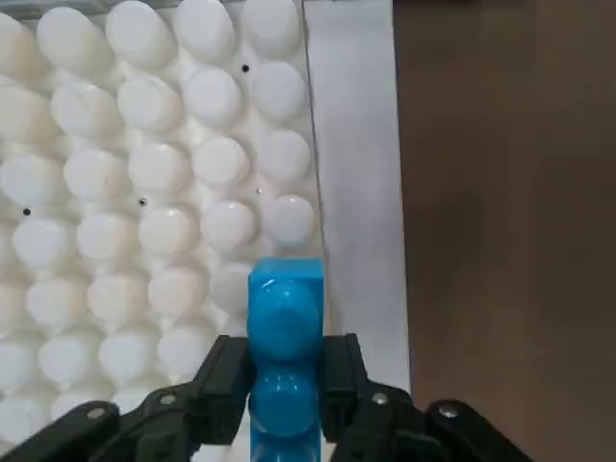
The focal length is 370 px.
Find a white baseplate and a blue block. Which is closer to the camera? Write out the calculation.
White baseplate: at (157, 143), depth ≈ 17.9 cm
Blue block: at (285, 286), depth ≈ 12.5 cm
Compare the depths: 12.5 < 17.9
Closer: blue block
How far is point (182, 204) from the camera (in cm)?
18.9
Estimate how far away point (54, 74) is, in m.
0.183
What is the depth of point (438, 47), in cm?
20.1
